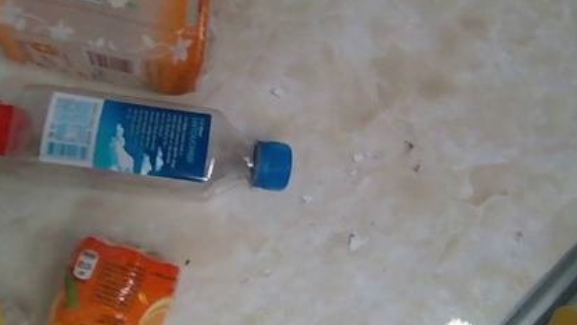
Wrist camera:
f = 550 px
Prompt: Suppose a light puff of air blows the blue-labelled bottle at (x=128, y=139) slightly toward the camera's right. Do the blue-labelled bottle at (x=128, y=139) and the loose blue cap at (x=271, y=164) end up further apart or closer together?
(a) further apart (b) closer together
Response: (b)

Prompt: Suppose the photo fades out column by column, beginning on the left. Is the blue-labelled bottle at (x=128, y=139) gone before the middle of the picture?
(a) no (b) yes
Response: (b)

